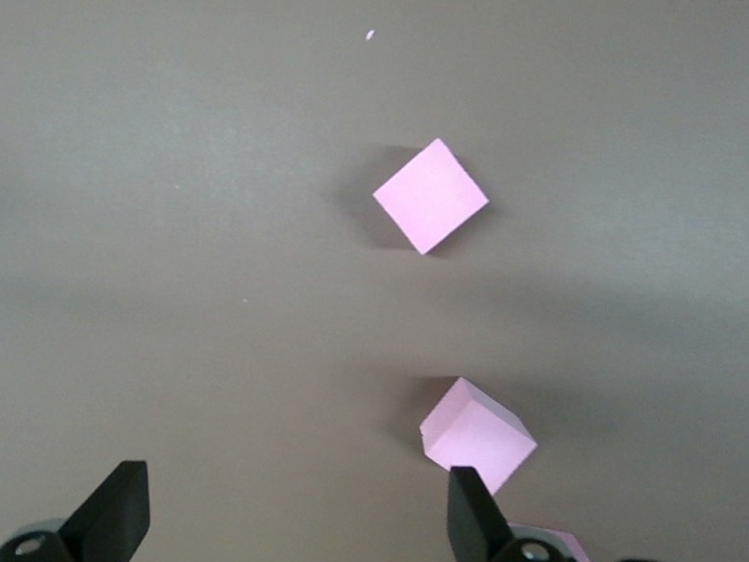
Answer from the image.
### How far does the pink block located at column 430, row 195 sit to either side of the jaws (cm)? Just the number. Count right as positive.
+8.2

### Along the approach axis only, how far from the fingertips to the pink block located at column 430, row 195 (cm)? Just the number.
22.0

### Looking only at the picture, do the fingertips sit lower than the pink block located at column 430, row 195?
yes

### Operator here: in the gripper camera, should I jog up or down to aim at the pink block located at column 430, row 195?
up

